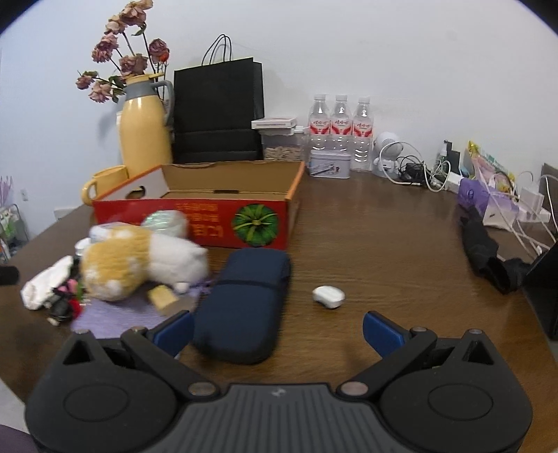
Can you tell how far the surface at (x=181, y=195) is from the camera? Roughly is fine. 0.54 meters
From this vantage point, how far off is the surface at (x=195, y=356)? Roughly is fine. 0.19 meters
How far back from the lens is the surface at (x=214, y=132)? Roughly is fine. 0.65 meters
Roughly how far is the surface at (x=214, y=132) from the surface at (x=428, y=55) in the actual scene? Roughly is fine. 0.69 meters
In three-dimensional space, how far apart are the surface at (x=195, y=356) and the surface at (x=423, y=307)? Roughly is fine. 0.22 meters
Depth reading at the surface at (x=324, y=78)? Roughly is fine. 0.62 meters
